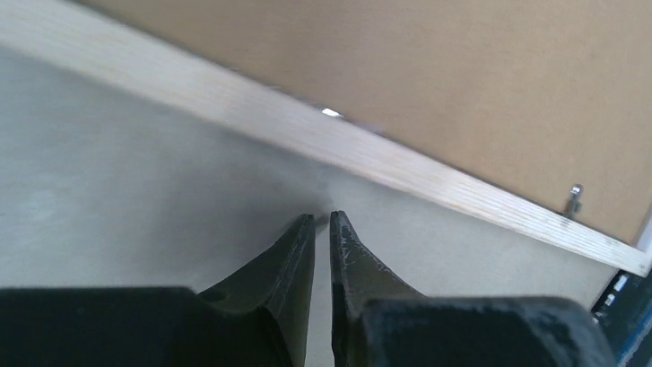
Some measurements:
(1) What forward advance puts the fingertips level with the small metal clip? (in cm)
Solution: 4.5 cm
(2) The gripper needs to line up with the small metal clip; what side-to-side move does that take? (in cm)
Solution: right 13.9 cm
